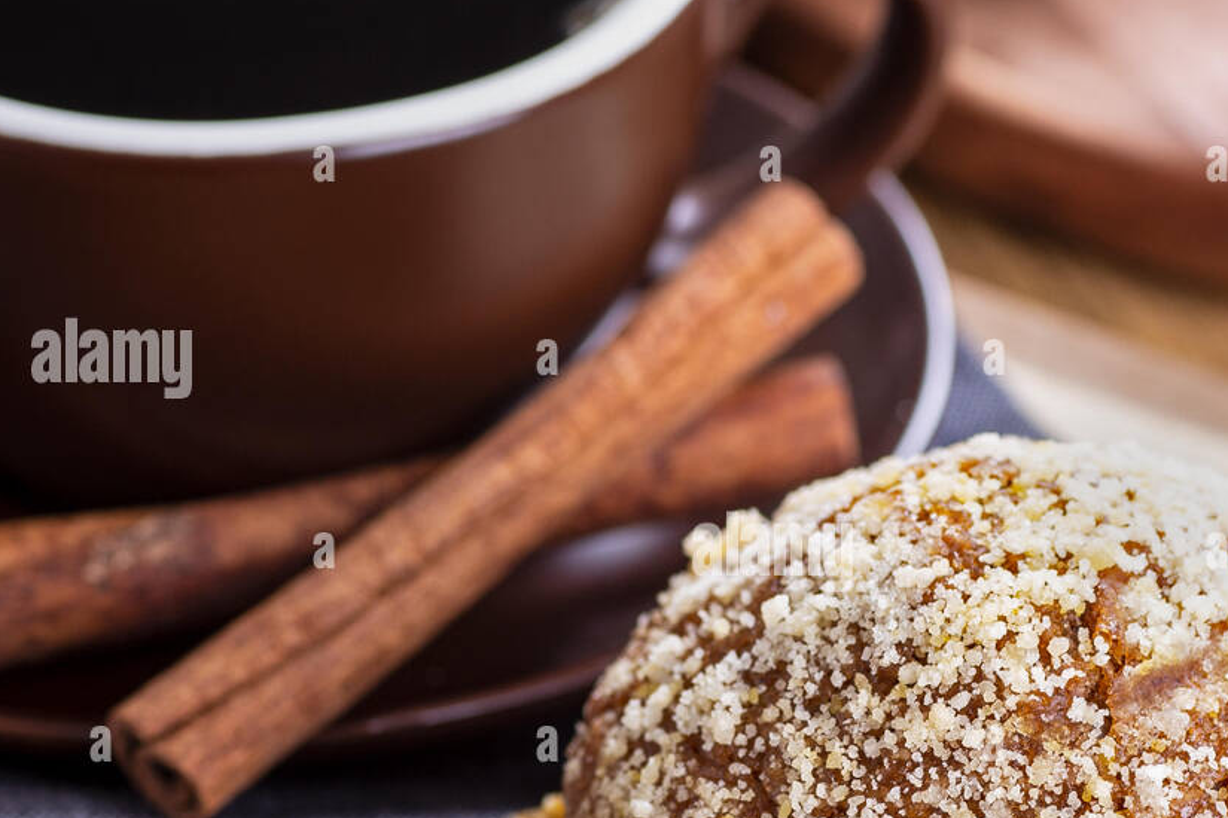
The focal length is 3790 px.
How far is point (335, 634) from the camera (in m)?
0.350
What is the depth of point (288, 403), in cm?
35.9
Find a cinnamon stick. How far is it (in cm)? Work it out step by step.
Location: (483, 510)
Opposite edges: (140, 790), (837, 225)
Size in the image = √((837 - 140)² + (790 - 225)²) = 897 px
True size ≈ 8.5 cm
Depth = focal length · true size / size in the image = 3790 · 8.5 / 897 = 35.9 cm
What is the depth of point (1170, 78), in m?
0.486
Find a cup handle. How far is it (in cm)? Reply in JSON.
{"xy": [880, 70], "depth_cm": 39.9}
